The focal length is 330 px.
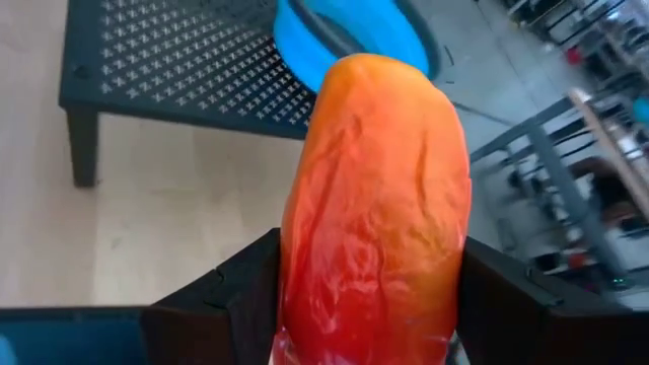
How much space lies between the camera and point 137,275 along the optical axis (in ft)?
0.974

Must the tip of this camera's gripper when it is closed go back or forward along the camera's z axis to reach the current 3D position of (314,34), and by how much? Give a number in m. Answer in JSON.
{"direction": "forward", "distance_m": 0.149}

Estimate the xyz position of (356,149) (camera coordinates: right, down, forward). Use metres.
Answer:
(0.008, -0.009, 0.084)

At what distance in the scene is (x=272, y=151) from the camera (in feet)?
1.472

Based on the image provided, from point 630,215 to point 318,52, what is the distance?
2794 millimetres

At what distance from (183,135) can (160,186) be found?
0.072m

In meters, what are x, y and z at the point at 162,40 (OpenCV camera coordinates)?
(-0.130, -0.115, 0.259)

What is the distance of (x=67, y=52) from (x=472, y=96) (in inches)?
134.21

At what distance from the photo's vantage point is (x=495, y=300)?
7.1 cm

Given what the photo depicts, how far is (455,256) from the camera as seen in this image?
8.4cm

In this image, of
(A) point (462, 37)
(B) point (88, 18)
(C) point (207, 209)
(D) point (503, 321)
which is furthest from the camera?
(A) point (462, 37)

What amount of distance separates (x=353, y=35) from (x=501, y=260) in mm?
392

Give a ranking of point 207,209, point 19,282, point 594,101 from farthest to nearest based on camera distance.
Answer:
point 594,101 > point 207,209 > point 19,282

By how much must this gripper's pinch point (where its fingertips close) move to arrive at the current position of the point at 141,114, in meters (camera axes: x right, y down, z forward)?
(-0.139, -0.068, 0.119)

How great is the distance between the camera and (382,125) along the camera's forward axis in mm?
85

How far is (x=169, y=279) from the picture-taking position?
0.310 meters

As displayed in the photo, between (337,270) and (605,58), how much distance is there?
21.121 feet

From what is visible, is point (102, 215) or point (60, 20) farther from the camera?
point (60, 20)

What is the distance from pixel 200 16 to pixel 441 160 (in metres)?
0.290

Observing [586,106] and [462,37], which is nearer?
[586,106]

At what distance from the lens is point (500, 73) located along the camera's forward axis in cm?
396.7

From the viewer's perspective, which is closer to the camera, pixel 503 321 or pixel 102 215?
pixel 503 321

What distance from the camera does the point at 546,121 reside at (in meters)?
2.191

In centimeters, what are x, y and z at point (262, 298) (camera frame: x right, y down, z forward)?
(-1.5, 2.7, 7.7)

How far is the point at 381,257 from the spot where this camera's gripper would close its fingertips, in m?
0.029

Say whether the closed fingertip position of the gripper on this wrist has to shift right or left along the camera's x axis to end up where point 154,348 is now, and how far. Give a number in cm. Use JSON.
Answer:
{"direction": "left", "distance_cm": 3.1}

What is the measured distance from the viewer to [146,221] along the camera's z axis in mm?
321
